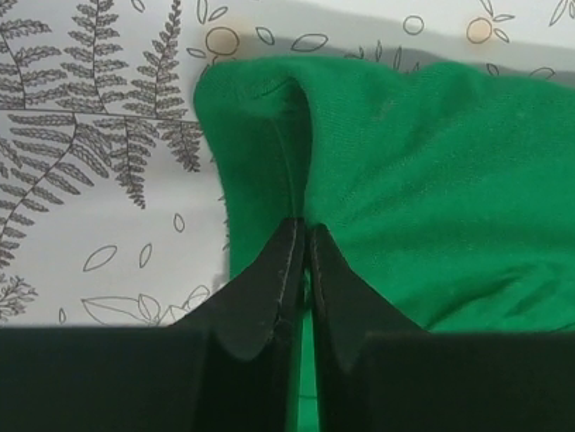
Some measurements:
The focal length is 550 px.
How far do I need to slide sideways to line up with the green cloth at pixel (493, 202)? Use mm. The left/right displacement of the green cloth at pixel (493, 202) relative to the tool tip is 63 millimeters right.
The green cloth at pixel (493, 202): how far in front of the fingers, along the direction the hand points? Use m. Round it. The remaining forward travel before the fingers are even with the green cloth at pixel (493, 202) is 0.03 meters.
